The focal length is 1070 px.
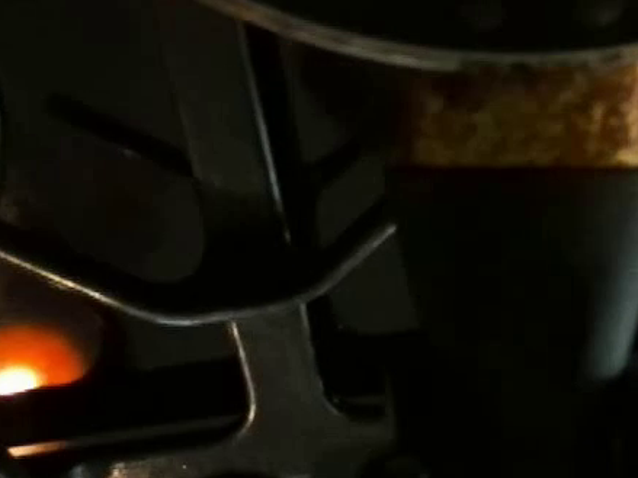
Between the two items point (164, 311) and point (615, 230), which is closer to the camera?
point (615, 230)

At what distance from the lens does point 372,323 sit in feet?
1.003

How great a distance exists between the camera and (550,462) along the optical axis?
0.155 meters

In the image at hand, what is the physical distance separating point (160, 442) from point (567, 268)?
0.513 feet

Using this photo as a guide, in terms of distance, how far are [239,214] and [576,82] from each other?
108 millimetres

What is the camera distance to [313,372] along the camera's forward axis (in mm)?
266

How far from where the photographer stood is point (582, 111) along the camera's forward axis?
15.6 cm

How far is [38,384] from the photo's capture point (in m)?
0.316

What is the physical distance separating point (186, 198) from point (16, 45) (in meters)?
0.058

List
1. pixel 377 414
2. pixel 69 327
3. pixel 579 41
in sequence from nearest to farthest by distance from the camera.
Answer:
pixel 579 41
pixel 377 414
pixel 69 327

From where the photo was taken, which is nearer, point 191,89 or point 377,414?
point 191,89

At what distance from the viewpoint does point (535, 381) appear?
15.5 cm

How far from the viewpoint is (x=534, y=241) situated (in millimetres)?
155

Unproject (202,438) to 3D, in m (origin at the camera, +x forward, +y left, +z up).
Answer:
(0.278, 0.031, -0.053)

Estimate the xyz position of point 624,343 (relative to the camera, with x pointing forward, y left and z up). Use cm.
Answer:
(15.9, -4.6, -1.6)

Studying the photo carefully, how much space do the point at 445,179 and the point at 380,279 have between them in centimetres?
14.3

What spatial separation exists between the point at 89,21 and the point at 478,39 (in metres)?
0.152

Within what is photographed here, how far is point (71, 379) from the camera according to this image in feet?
1.040

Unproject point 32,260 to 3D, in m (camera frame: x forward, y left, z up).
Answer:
(0.226, 0.061, -0.005)

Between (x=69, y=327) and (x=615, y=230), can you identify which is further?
(x=69, y=327)

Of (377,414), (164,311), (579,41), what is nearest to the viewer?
(579,41)

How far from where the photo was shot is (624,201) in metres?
0.155

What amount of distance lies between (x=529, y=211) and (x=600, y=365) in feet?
0.083
